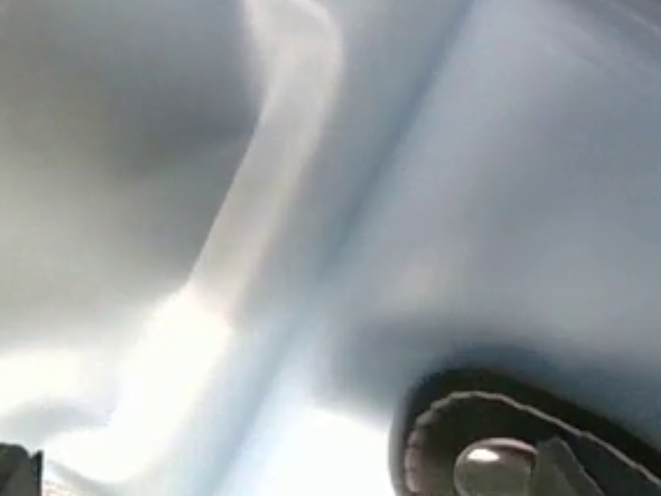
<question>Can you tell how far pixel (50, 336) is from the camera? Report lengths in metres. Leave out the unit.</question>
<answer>0.108</answer>
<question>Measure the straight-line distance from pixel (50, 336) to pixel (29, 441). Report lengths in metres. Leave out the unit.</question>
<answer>0.017</answer>
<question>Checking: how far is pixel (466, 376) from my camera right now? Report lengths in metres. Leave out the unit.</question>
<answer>0.104</answer>
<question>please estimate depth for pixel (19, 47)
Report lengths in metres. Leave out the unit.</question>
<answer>0.090</answer>
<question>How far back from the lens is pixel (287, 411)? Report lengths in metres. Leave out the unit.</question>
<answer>0.117</answer>
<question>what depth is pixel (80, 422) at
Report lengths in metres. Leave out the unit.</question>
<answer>0.116</answer>
